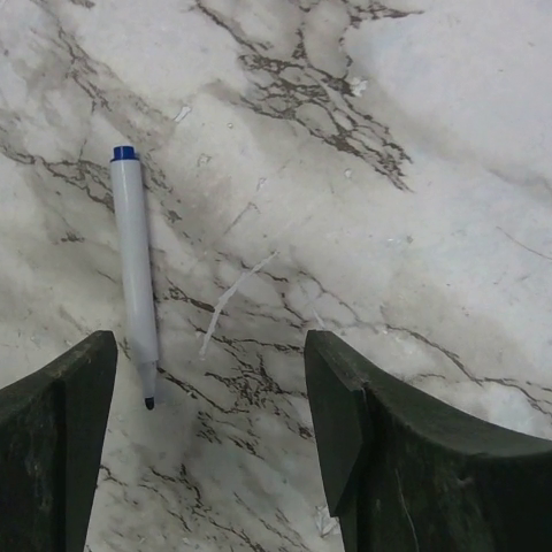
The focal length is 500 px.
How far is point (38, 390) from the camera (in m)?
0.096
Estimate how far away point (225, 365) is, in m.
0.170
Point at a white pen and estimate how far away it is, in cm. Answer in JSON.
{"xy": [127, 169], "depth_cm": 16.4}
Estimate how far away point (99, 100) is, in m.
0.169
